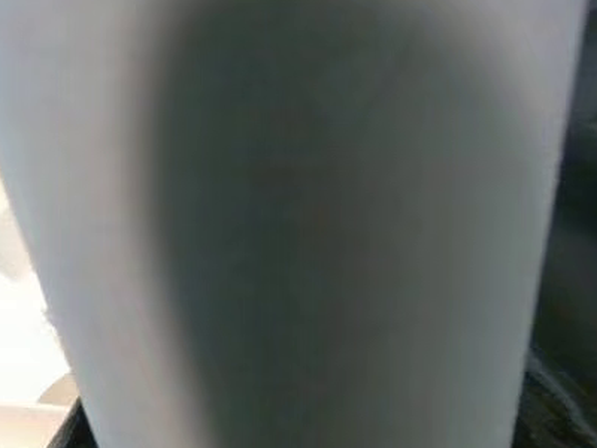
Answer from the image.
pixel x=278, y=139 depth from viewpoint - 0.04 m
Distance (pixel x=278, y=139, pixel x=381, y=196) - 0.01 m
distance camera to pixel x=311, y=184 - 0.05 m
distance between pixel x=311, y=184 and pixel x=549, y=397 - 0.04 m
